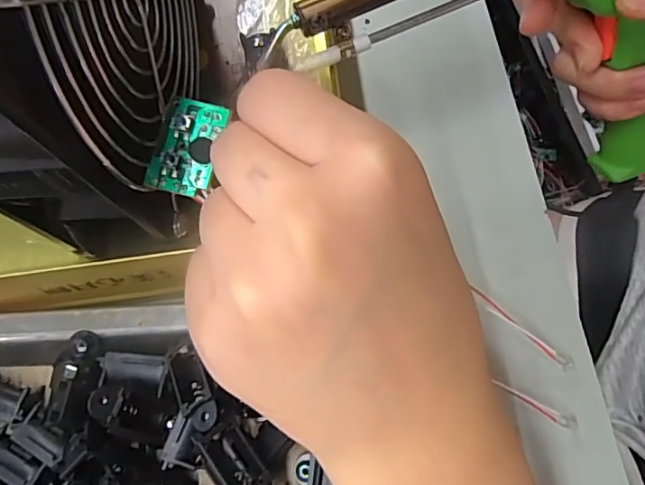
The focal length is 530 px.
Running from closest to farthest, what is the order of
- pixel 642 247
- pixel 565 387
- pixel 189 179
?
pixel 189 179, pixel 565 387, pixel 642 247

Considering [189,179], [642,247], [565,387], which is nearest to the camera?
[189,179]

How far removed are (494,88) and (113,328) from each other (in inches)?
8.00

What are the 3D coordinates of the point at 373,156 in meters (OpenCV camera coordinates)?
(0.011, -0.019, 0.112)

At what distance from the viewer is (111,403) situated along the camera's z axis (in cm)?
19.9

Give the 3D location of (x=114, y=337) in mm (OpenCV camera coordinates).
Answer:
(-84, 37, 217)

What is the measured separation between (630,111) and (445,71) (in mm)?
85

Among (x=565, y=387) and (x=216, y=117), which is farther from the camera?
(x=565, y=387)

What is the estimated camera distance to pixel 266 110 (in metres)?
0.13

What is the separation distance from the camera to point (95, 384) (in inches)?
8.19

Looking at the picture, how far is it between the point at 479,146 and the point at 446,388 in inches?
5.84

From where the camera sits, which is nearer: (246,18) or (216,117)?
(216,117)

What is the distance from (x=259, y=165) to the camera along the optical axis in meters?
0.12

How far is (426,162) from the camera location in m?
0.25

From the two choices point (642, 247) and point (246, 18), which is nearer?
point (246, 18)

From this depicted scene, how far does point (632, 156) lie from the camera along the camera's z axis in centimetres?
25.5

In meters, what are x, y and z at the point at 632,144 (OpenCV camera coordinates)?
(0.154, -0.050, 0.255)

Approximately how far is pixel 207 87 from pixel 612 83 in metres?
0.17

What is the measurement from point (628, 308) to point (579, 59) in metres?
0.22

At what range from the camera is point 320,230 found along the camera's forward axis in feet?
0.35

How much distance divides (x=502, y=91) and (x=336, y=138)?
16.4 centimetres

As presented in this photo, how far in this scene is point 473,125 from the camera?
0.815 ft

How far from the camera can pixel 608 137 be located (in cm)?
26.2
